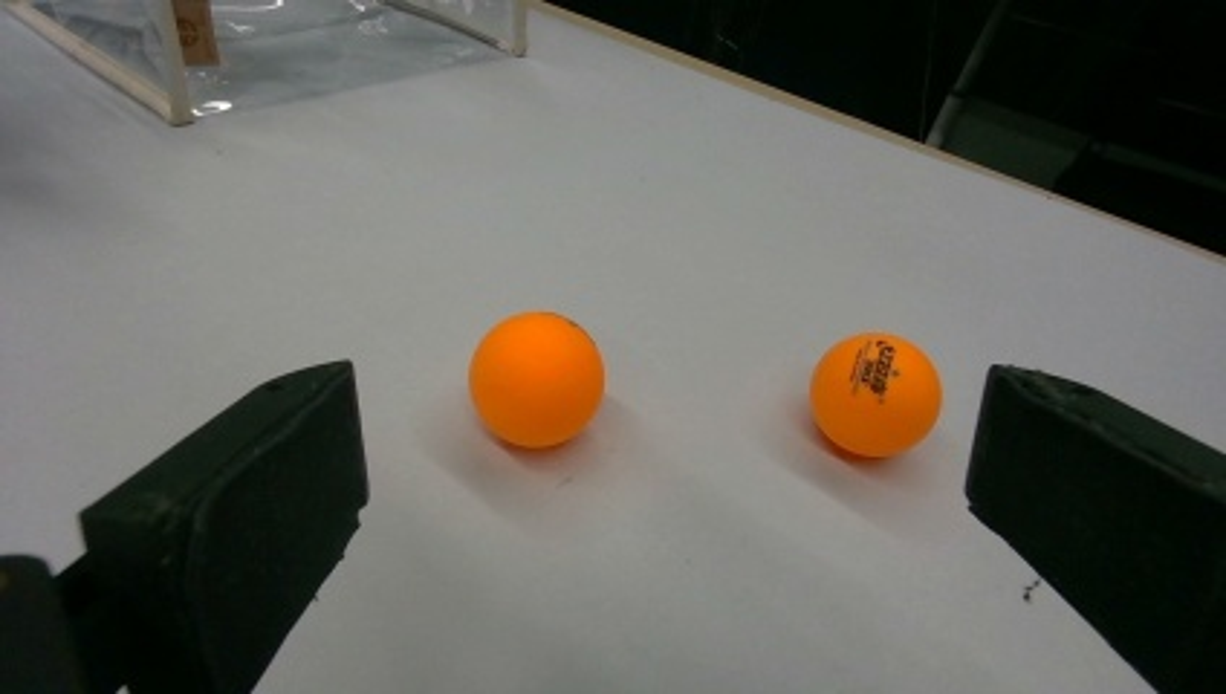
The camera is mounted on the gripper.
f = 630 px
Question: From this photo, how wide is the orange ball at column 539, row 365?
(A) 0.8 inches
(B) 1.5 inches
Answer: B

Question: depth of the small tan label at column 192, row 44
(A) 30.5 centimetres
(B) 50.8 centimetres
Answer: A

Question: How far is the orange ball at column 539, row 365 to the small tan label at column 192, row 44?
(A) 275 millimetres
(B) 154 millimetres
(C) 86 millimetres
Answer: A

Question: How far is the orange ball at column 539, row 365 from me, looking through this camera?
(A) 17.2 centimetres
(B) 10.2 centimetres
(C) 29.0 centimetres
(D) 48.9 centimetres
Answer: A

